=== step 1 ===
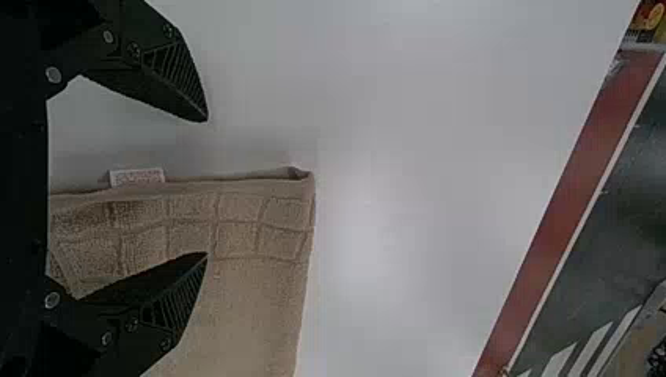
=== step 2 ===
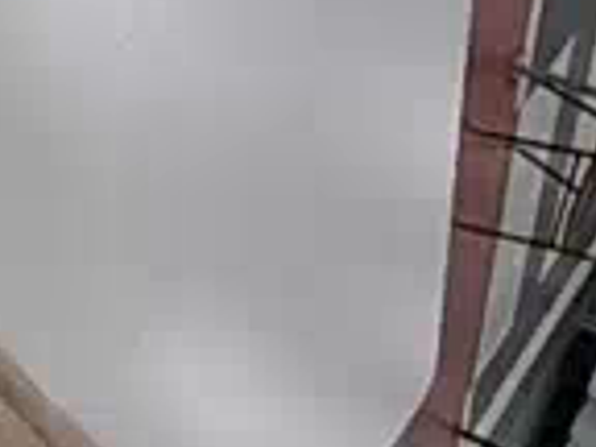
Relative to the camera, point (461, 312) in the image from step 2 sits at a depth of 4542 millimetres.
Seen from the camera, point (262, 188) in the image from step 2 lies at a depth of 435 millimetres.
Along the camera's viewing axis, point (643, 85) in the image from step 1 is 2252 millimetres out.
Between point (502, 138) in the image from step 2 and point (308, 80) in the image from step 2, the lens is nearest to point (308, 80) in the image from step 2.
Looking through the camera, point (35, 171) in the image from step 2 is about 292 millimetres away.
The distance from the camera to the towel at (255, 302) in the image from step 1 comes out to 264 millimetres.
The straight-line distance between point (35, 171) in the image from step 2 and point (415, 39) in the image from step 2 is 289 millimetres.
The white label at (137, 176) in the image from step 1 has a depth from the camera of 190 millimetres.
